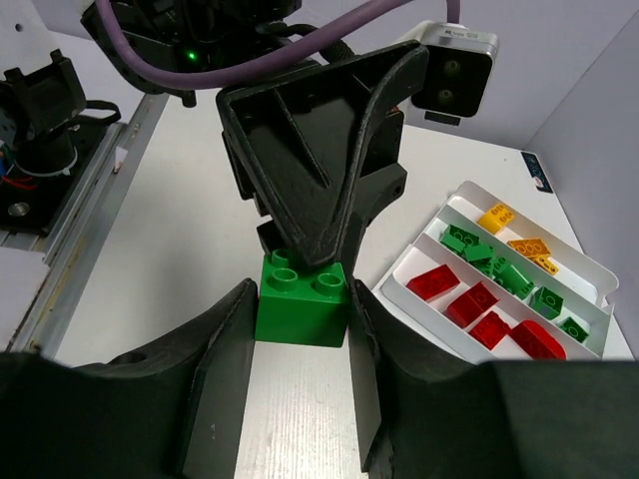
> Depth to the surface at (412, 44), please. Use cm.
18.1 centimeters
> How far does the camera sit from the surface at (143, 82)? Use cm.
27.1 centimeters
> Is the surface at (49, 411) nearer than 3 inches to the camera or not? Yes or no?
yes
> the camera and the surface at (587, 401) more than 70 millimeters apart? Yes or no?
no
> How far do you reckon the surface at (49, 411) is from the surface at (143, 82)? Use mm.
284 millimeters
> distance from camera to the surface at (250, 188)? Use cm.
20.8 centimeters
